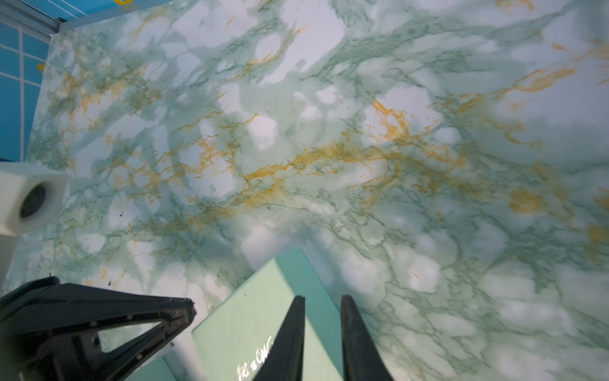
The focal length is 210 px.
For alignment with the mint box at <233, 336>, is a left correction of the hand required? Yes.
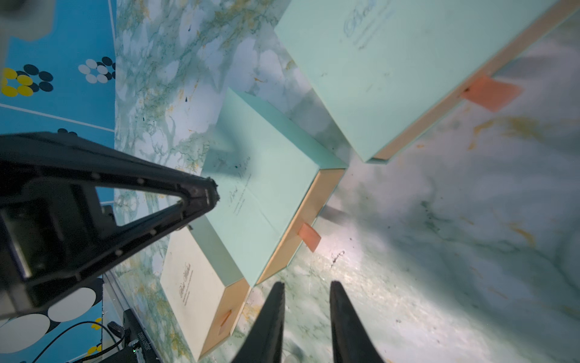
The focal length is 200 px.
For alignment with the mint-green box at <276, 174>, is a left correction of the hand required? Yes.
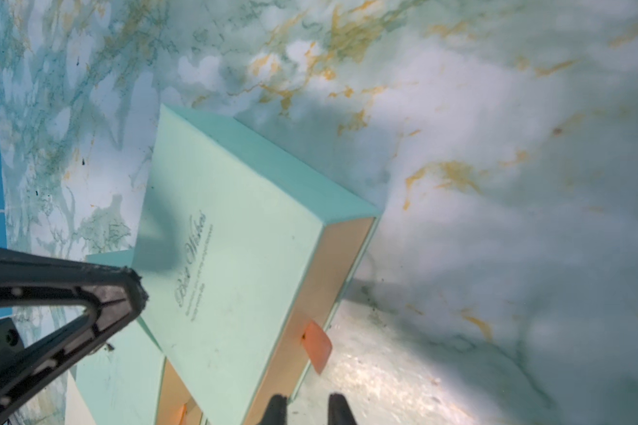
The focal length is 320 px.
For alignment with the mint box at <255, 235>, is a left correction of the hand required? Yes.
